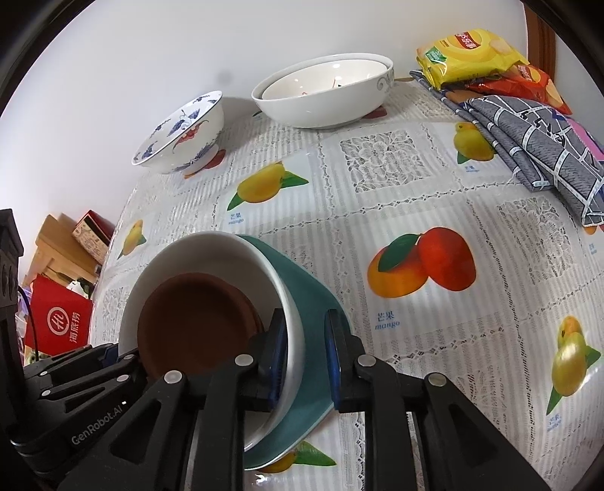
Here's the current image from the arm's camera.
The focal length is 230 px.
Input: The spot at 449,280 or the spot at 214,221: which one is farther away from the camera? Tell me briefly.
Output: the spot at 214,221
Input: What is the direct line distance between the spot at 214,221 and the spot at 481,339? Tell me briefly.
Output: ~26.4 centimeters
Input: When you look at this photo, can you tell me which of the two, the spot at 301,99 or the spot at 252,142, is positioned farther away from the camera that took it? Answer in a sentence.
Output: That would be the spot at 252,142.
Input: depth from camera for the spot at 220,227
Tell me briefly.
Output: 23.1 centimeters.
Input: If I'm looking through this camera, how far away is the spot at 489,161? Answer in a sentence.
Output: Its depth is about 17.3 centimeters.
Input: What is the direct line distance between the spot at 489,161 and the spot at 252,142? Tell me briefly.
Output: Close to 30.7 centimeters.
